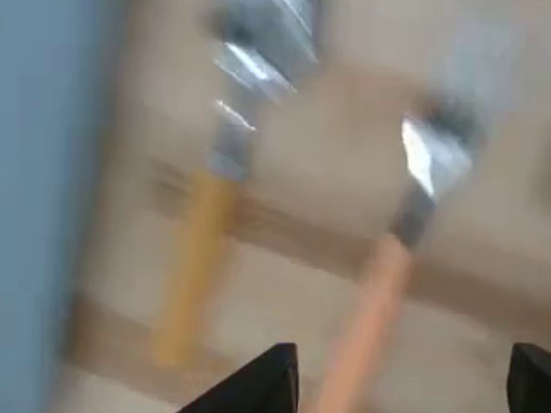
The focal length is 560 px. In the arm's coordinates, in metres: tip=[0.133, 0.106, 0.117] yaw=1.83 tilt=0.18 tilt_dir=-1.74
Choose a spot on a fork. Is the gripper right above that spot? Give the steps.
Fork: at (387, 271)
Where the gripper would land: (425, 230)
Error right in the image ≈ -0.015 m
Error up in the image ≈ -0.019 m
Image right, in the arm's axes = (cos(yaw), sin(yaw)) = (cos(1.83), sin(1.83)) = (-0.256, 0.967)
Image up, in the arm's axes = (-sin(yaw), cos(yaw)) = (-0.967, -0.256)
Move = error right · image right + error up · image up = -0.015 · (-0.256, 0.967) + (-0.019) · (-0.967, -0.256) = (0.022, -0.010) m
Target = tip + move = (0.133, 0.106) + (0.022, -0.010) = (0.155, 0.096) m
Distance to move = √(0.022² + (-0.010)²) = 0.024 m
Lined up (within 0.02 m)? 0.024 ≥ 0.02, so no
